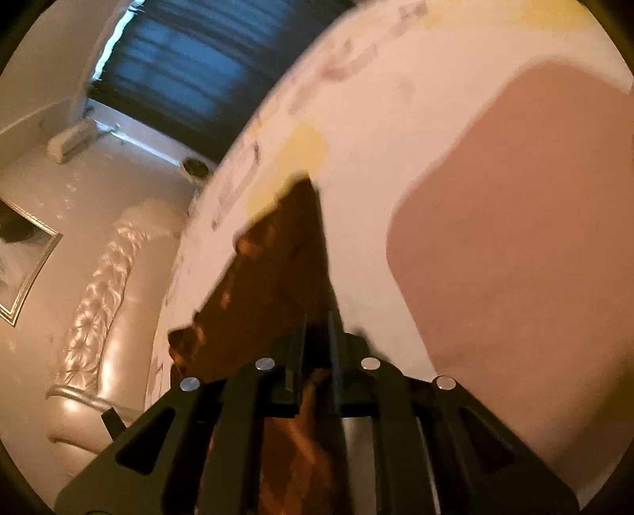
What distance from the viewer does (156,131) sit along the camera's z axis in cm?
237.2

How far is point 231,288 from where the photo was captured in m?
0.297

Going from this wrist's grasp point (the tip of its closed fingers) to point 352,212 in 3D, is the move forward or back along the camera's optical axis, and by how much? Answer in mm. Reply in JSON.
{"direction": "forward", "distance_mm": 47}

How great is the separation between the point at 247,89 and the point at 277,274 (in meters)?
3.002

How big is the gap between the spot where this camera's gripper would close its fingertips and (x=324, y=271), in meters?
0.049

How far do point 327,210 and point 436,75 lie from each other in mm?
163

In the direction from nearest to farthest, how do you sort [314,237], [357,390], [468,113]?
[357,390]
[468,113]
[314,237]

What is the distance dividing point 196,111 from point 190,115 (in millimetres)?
86

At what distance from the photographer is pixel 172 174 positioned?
97.63 inches

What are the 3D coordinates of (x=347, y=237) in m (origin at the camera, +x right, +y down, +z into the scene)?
(0.021, -0.012, 0.171)

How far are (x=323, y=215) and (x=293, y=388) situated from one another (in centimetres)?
15.7

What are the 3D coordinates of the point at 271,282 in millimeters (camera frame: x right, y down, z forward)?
(-40, 24, 214)

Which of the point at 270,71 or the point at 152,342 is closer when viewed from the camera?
the point at 152,342

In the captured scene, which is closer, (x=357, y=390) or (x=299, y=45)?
(x=357, y=390)

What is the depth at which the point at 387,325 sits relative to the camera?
11.7 cm

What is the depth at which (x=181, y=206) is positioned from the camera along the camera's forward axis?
2.168 metres

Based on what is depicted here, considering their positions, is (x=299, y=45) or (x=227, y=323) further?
(x=299, y=45)

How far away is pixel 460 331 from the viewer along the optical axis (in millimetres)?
85

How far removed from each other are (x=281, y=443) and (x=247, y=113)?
10.288ft

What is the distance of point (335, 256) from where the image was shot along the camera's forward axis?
172 millimetres

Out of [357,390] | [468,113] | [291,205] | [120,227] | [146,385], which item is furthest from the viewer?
[120,227]

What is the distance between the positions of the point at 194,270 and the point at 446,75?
725 millimetres

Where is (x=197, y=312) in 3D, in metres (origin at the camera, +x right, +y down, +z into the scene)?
(-0.214, 0.103, 0.394)

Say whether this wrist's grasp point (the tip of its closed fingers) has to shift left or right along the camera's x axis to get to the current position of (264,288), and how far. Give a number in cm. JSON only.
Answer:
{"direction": "left", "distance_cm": 5.0}

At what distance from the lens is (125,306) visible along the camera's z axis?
1059 mm

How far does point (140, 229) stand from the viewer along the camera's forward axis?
1.466m

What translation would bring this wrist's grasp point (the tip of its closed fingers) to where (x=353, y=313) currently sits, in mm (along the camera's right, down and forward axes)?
(20, -3, 9)
